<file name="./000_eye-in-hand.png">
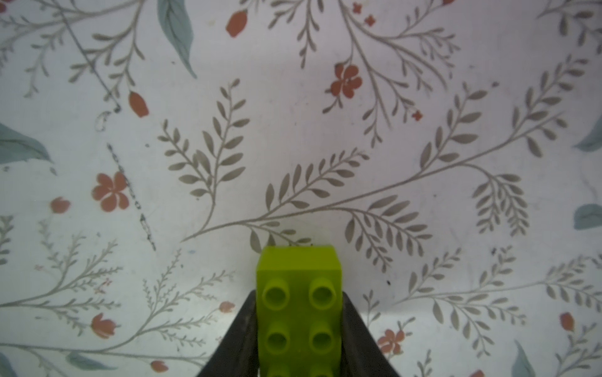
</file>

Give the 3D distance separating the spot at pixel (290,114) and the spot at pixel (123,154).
~7.3 centimetres
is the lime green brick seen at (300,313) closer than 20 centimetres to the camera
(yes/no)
Yes
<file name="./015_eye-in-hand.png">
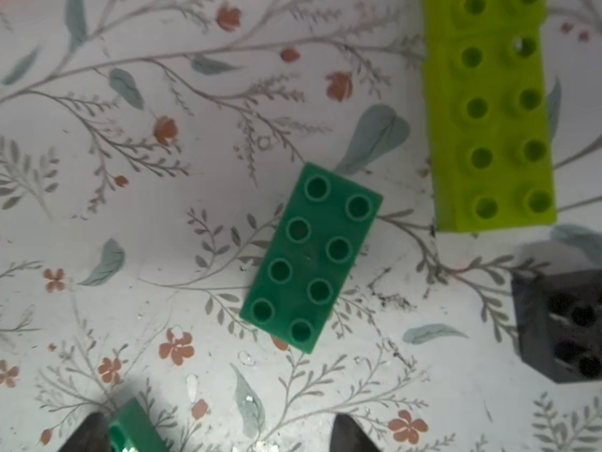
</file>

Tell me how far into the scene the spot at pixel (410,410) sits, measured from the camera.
~17.0 centimetres
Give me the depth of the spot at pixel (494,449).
~17.3 centimetres
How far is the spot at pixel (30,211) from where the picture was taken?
~15.6 centimetres
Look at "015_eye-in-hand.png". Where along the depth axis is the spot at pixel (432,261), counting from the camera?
~16.8 centimetres
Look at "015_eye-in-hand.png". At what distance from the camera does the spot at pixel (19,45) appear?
~15.3 centimetres
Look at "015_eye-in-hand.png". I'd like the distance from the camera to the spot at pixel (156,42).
~15.7 centimetres
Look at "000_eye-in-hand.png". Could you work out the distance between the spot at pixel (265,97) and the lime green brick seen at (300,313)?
~8.0 centimetres
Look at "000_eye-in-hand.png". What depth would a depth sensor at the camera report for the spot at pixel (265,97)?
~8.8 centimetres
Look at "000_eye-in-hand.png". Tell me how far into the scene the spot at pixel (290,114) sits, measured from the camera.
~8.9 centimetres
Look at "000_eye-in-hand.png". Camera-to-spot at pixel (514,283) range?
~10.0 centimetres
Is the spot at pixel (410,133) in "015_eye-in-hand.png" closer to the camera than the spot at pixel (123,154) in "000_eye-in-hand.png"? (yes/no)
No
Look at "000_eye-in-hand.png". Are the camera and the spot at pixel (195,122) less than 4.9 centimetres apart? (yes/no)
No
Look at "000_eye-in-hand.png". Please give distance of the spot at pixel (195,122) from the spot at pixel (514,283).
~16.2 centimetres
